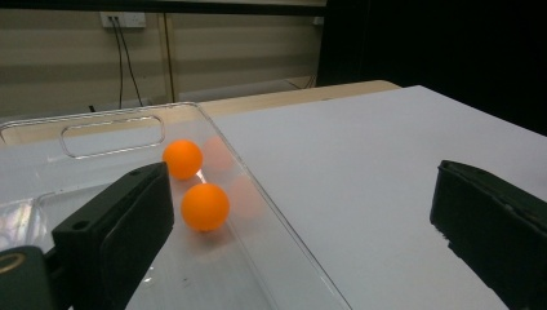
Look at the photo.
Q1. From this photo, how wide is the orange ball seen at <205, 203>, in mm? Roughly is fine.
A1. Approx. 38mm

